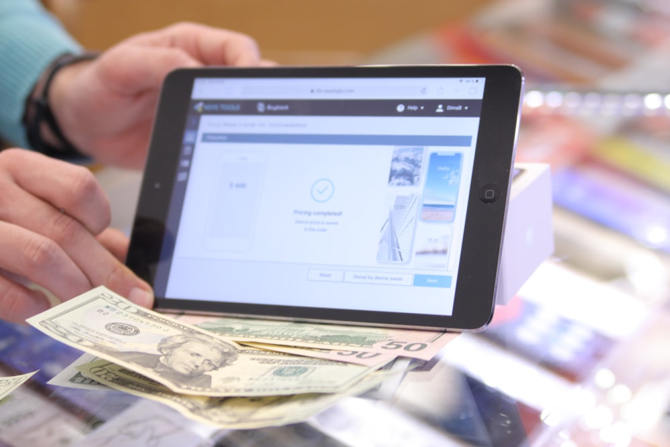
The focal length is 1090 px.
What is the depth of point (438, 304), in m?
0.540
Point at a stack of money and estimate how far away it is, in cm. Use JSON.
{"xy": [225, 360], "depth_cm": 51.5}
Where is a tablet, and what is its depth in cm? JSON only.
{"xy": [330, 194], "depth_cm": 57.9}
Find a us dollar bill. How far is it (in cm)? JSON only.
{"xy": [185, 350], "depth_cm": 51.8}
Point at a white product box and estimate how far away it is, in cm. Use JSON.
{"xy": [525, 228], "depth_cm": 58.7}
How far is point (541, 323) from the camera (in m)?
0.576
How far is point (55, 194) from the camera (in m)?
0.584
